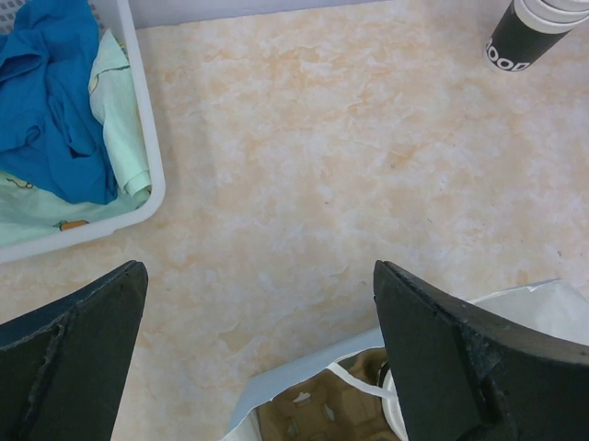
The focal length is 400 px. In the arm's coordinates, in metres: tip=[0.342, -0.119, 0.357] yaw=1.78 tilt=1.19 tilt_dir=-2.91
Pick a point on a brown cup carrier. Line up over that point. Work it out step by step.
Brown cup carrier: at (321, 411)
Where the gripper would land: (270, 326)
Offset right in the picture ≈ 0.056 m
Offset up in the picture ≈ -0.091 m
Picture right, in the arm's axes = (cos(yaw), sin(yaw)) = (cos(1.78), sin(1.78)) = (-0.208, 0.978)
Picture up, in the arm's axes = (-sin(yaw), cos(yaw)) = (-0.978, -0.208)
Move = offset right × picture right + offset up × picture up = 0.056 × (-0.208, 0.978) + (-0.091) × (-0.978, -0.208) = (0.077, 0.074) m
New position = tip + move = (0.342, -0.119) + (0.077, 0.074) = (0.419, -0.045) m
Length of the move = √(0.077² + 0.074²) = 0.107 m
Lined up before the move (within 0.02 m)? 0.107 ≥ 0.02, so no
